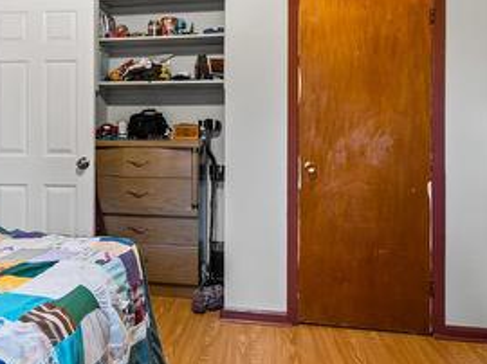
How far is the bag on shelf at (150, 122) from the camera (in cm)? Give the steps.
Edges: (126, 126), (169, 126)
True span ≈ 31.3 cm
Span in pixels = 169 - 126 = 43 px
Focal length ≈ 450 px
Depth = focal length · true span / span in pixels = 450 · 31.3 / 43 = 327.6 cm
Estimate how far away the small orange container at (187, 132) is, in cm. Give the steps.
Edges: (172, 131), (200, 131)
True span ≈ 19.4 cm
Span in pixels = 200 - 172 = 28 px
Depth = focal length · true span / span in pixels = 450 · 19.4 / 28 = 311.8 cm
